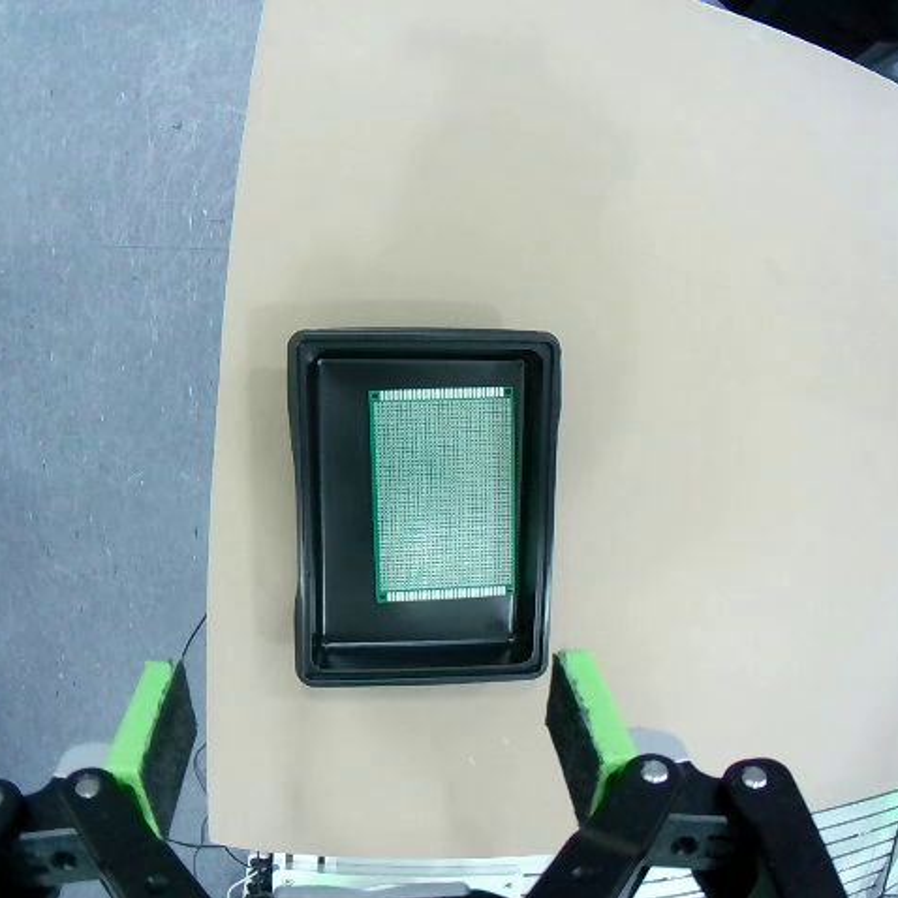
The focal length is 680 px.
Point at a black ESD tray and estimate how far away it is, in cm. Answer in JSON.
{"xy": [356, 639], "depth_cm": 38.1}
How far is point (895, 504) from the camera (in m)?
0.391
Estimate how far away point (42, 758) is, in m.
1.316
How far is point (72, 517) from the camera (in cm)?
124.4
